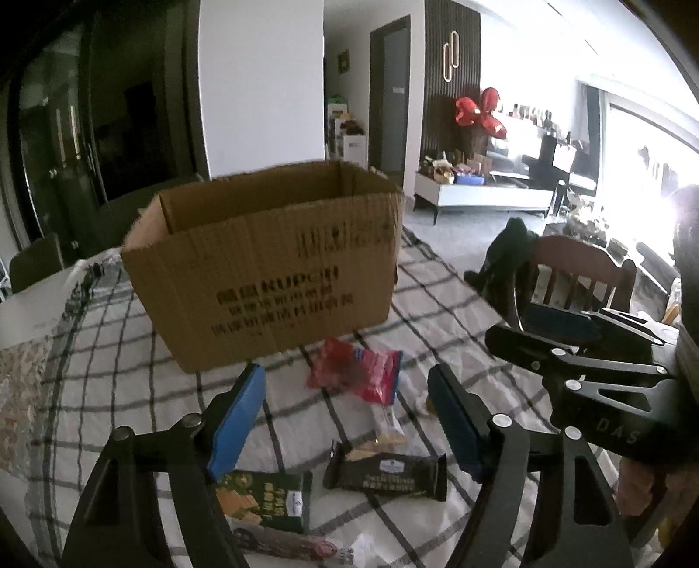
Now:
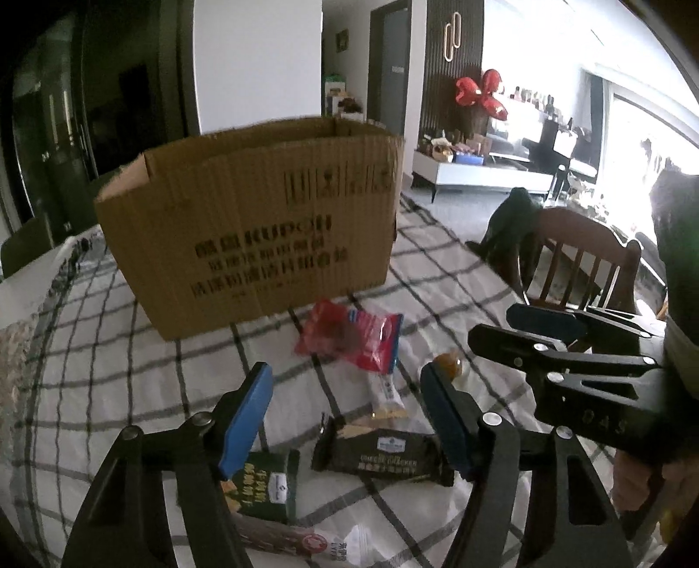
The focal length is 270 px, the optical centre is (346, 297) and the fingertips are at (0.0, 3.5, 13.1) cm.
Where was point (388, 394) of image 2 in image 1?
[390, 423]
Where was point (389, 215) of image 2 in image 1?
[390, 263]
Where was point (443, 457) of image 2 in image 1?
[441, 473]
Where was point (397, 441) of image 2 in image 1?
[397, 463]
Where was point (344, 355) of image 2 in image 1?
[350, 389]
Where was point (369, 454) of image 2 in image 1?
[372, 474]
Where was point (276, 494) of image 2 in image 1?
[293, 508]
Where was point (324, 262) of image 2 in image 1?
[332, 305]
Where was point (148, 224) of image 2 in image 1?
[172, 274]
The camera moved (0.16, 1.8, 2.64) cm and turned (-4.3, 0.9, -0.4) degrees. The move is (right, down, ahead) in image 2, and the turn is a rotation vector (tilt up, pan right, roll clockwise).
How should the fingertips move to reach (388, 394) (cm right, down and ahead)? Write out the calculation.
In image 1: (390, 423)
Lens distortion: small
Without the rotation = (390, 423) rotated by (4.3, -0.9, 0.4) degrees = (384, 399)
Disparity in y = 399 - 394 = 5 px, too small to triangulate
Depth by eye: about 17.9 cm
Right of the camera: about 3.0 cm
Down from the camera: about 6.9 cm
From the fingertips = (right, down, depth) - fingertips = (3.0, 6.9, 17.9) - (0.0, 3.5, 13.1) = (3.0, 3.4, 4.8) cm
Between the fingers? no
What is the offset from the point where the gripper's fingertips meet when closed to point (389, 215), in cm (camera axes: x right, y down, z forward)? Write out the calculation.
In image 1: (390, 263)
Lens distortion: too large to triangulate
Depth by eye: about 21.2 cm
Right of the camera: about 3.5 cm
Down from the camera: about -6.7 cm
From the fingertips = (right, down, depth) - fingertips = (3.5, -6.7, 21.2) - (0.0, 3.5, 13.1) = (3.5, -10.2, 8.1) cm
Between the fingers? no
